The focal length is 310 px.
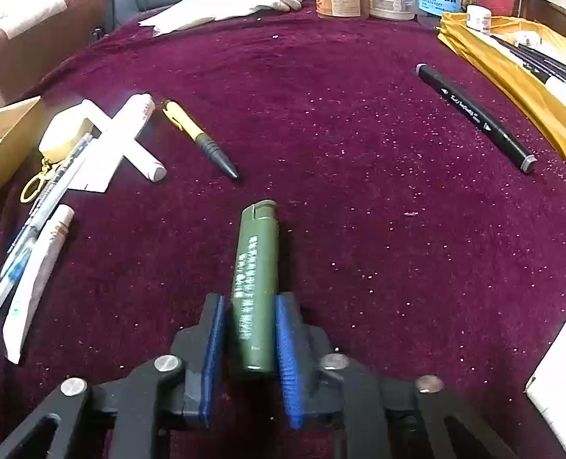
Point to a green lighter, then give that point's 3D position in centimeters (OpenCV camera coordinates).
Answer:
(254, 281), at (-1.1, 2.0, 12.1)

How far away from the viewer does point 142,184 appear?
7.32 inches

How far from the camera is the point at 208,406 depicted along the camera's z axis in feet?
0.22

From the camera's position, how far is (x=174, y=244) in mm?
155

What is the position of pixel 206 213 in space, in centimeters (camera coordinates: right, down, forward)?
(-4.1, -0.9, 16.7)

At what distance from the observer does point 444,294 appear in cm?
12.8

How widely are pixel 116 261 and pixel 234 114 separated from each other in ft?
0.47

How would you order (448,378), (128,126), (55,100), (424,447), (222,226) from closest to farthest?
(424,447) < (448,378) < (222,226) < (128,126) < (55,100)

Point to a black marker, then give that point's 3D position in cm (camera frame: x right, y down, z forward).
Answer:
(475, 115), at (15.5, -8.7, 20.0)

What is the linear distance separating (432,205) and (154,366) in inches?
6.07

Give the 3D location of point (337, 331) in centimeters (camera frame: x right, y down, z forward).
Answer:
(2.3, 4.2, 12.3)

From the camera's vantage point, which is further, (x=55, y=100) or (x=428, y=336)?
(x=55, y=100)

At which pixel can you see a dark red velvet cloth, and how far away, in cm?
(353, 183), 17.3 cm

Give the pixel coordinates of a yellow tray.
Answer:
[556, 133]

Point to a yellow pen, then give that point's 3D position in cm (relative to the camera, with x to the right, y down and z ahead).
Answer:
[198, 135], at (-5.6, -6.4, 20.0)

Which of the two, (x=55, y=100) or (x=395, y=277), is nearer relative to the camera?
(x=395, y=277)

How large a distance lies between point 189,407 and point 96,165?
0.20 metres

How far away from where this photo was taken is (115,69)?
0.35m

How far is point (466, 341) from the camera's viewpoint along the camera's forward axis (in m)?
0.11

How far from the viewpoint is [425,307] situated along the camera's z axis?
125 millimetres

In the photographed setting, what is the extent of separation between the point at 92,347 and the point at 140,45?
0.47 metres

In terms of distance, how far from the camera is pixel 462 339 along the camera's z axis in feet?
0.37
